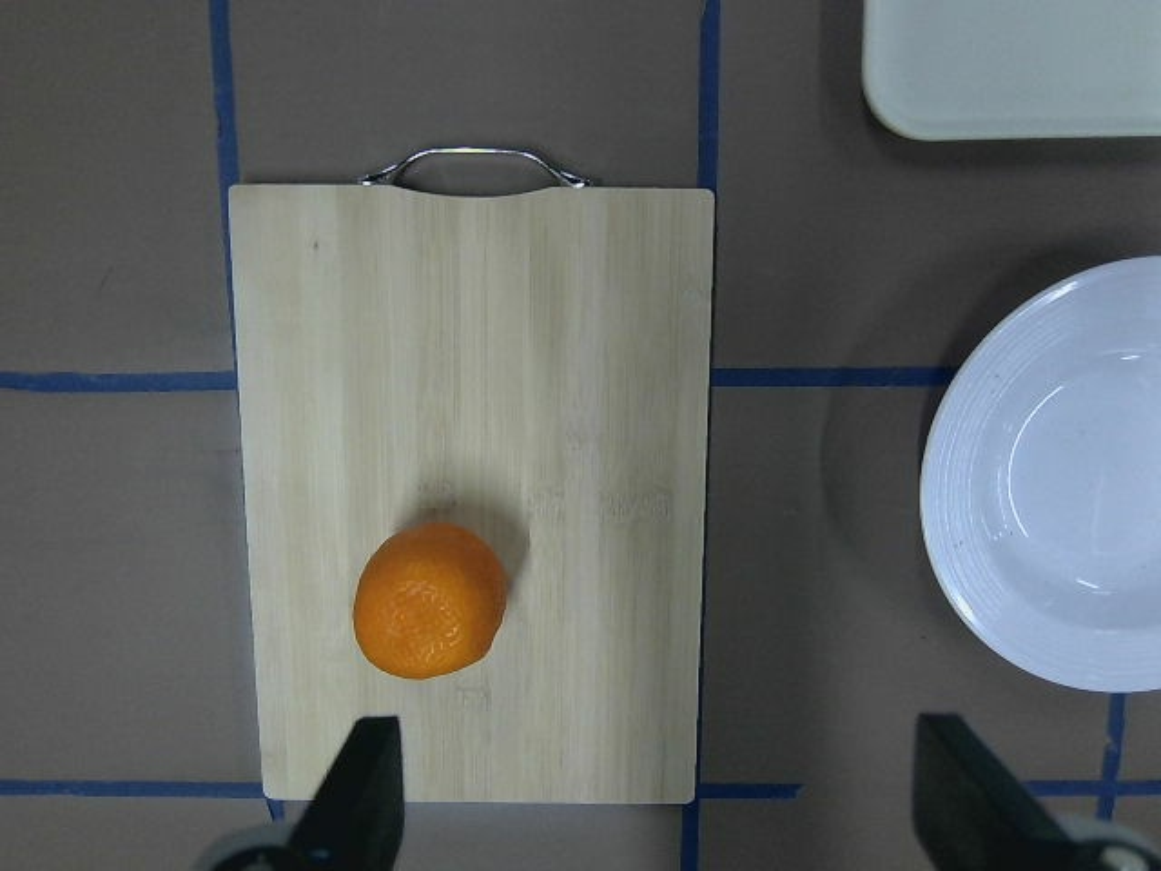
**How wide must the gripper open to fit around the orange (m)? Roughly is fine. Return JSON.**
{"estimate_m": 0.07}

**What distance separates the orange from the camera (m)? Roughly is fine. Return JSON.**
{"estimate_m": 0.38}

